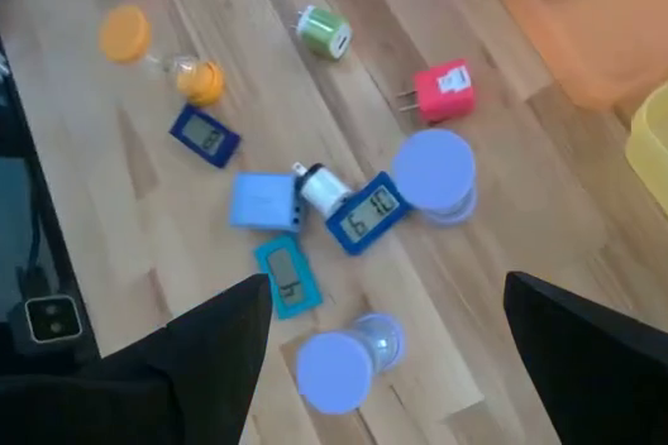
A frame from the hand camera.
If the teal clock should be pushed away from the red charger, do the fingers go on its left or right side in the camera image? right
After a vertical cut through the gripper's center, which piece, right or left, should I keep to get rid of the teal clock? right
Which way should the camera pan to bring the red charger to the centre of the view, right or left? right
